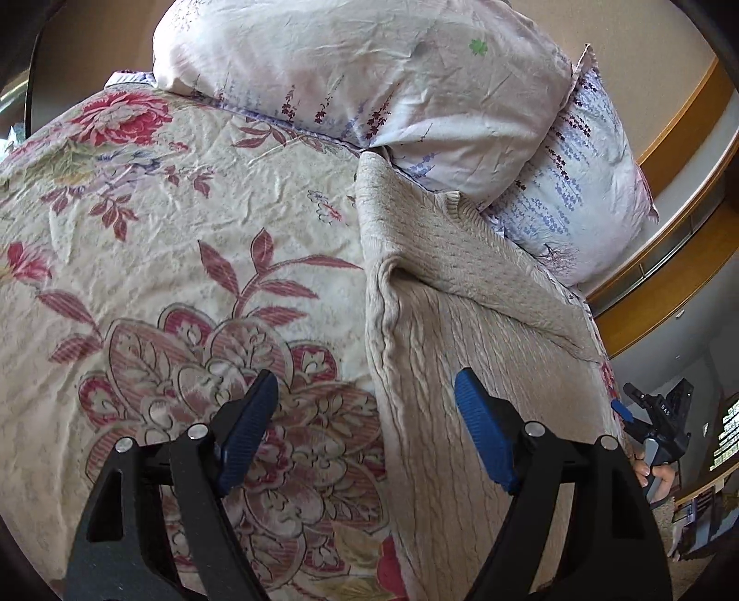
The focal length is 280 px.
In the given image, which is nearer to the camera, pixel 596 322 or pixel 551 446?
pixel 551 446

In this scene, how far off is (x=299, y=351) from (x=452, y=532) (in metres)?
0.13

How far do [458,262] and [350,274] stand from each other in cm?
12.2

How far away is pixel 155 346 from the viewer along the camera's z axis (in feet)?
0.33

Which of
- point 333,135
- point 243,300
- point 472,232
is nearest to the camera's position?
point 243,300

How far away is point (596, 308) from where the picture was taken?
1429mm

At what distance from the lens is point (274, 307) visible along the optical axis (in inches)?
5.83

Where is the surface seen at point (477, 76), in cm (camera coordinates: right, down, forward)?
(12.6, -25.9, 23.2)

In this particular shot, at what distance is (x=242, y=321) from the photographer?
133 millimetres

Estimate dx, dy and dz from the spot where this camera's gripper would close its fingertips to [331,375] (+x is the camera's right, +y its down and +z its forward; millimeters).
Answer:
(-19, 3, 12)

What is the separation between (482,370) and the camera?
0.20 m

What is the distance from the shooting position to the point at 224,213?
16.6 cm

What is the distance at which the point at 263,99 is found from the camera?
9.21 inches

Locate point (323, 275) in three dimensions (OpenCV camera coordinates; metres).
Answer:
(-0.028, -0.016, 0.178)

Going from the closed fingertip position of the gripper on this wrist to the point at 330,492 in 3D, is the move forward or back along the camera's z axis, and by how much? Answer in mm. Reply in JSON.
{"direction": "back", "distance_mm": 23}

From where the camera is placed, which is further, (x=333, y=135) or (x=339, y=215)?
(x=333, y=135)

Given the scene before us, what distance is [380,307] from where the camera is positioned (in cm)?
16.5

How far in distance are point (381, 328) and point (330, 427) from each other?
0.06 meters

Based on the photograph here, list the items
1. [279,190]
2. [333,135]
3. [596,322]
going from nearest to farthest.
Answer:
[279,190], [333,135], [596,322]

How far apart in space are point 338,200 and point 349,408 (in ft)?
0.59

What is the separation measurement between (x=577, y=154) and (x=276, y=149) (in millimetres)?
468

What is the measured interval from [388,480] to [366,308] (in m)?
0.10

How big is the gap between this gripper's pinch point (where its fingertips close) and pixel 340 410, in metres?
0.02

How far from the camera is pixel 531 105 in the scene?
262 millimetres

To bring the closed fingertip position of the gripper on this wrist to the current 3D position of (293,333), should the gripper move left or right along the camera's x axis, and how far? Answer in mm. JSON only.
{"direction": "left", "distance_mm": 39}

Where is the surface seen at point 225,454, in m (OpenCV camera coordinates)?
(-0.039, 0.042, 0.063)

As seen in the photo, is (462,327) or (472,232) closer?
(462,327)
